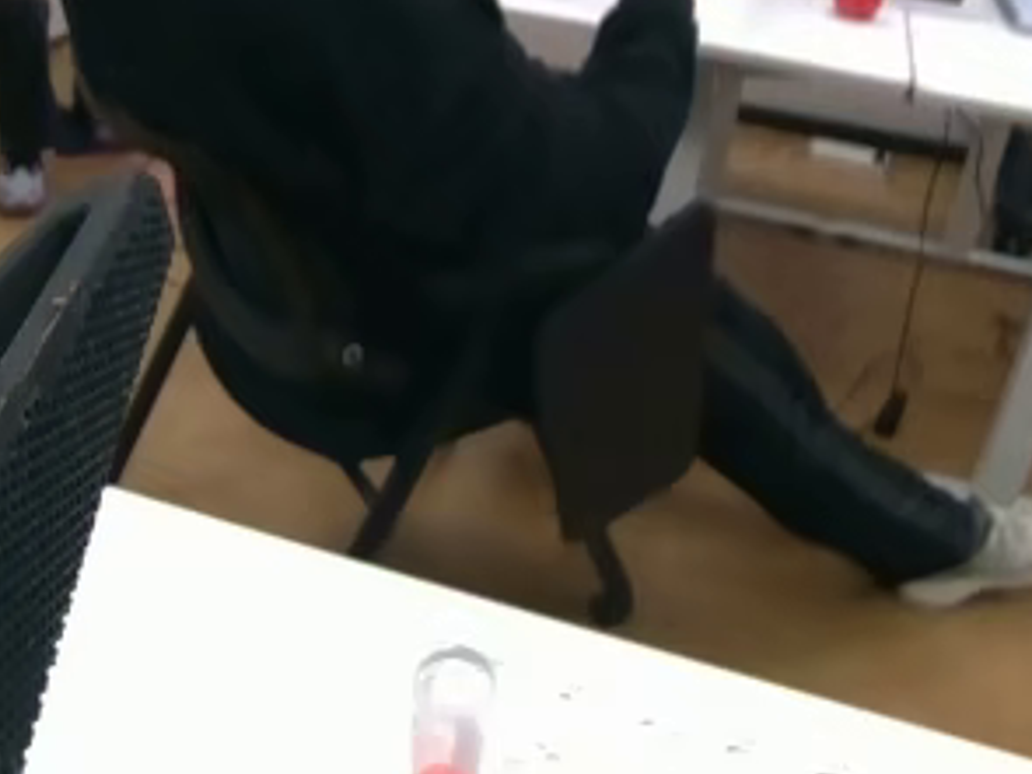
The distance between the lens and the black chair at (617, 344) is 45 in.
